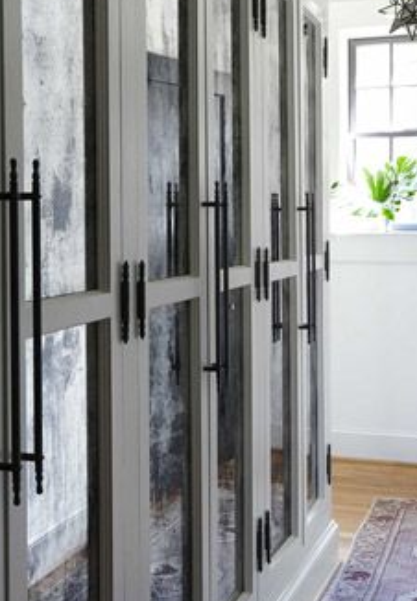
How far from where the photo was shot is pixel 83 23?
68.1 inches

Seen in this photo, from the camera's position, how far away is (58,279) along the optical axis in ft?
5.44

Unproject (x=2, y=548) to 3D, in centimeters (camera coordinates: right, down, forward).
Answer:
(-30, 36, 145)

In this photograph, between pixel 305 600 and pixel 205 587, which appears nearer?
pixel 205 587

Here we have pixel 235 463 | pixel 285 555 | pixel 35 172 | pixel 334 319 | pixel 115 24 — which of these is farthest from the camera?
pixel 334 319

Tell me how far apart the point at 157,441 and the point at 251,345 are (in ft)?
2.26

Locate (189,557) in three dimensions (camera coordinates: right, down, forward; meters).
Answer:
(-0.04, 0.59, 2.31)

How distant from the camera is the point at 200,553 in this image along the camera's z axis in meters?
2.31

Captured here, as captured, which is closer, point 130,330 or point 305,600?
point 130,330

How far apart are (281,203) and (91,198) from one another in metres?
1.46

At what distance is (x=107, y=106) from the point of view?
178 centimetres

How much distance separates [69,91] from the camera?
1684 millimetres

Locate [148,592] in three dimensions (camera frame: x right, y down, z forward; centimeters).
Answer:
(-12, 59, 202)

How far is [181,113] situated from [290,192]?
1.05 metres

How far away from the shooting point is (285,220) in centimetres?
318

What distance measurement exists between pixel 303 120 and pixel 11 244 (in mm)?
2124

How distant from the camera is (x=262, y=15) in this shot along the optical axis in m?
2.80

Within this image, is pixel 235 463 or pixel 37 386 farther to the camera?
pixel 235 463

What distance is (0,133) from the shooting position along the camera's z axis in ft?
4.65

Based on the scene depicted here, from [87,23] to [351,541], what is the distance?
9.71 ft

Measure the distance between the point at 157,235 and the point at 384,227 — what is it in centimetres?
356

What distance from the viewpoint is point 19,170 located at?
1471mm

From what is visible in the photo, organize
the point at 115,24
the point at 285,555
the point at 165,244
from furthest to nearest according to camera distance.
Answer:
the point at 285,555 → the point at 165,244 → the point at 115,24
